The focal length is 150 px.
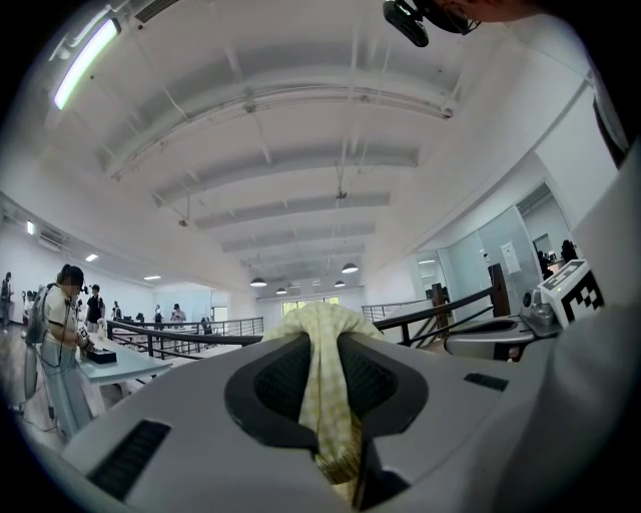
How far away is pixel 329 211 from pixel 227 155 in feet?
9.248

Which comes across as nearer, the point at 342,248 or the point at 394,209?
the point at 394,209

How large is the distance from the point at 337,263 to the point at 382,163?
478.5cm

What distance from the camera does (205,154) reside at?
1918 millimetres

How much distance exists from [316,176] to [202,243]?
3976 millimetres

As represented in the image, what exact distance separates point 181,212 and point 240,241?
2.295 m

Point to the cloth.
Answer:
(326,401)

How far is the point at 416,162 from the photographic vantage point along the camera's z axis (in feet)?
8.156

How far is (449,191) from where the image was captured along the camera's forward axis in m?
1.977

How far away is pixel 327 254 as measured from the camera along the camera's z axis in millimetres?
6291

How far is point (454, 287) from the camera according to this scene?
3789mm

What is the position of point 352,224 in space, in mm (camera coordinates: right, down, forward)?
(1096, -1139, 5018)

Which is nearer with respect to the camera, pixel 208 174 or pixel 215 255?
pixel 208 174

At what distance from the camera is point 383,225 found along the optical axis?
4.784 m

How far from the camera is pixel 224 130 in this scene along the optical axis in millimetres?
1651

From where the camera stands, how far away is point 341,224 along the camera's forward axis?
4958 mm

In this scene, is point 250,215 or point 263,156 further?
point 250,215

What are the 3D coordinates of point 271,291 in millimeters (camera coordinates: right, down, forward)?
(-2150, 1473, 6569)
